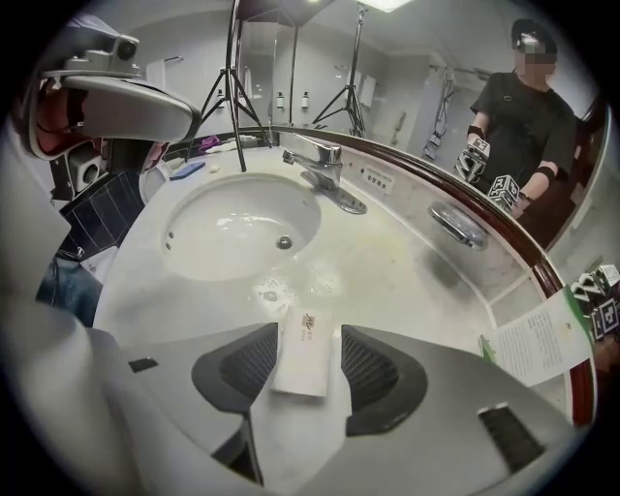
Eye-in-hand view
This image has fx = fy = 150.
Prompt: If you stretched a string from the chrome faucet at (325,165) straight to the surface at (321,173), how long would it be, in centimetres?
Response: Around 2.3 centimetres.

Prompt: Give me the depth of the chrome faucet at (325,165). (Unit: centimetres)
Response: 31.5 centimetres.

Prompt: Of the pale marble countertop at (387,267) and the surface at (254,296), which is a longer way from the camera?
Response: The pale marble countertop at (387,267), I'd say.

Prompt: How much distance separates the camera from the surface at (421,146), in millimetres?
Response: That's 1382 millimetres.

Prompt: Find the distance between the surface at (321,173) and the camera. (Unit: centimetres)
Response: It's roughly 32.8 centimetres from the lens.

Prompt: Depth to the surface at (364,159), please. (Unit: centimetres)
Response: It's 34.4 centimetres away.

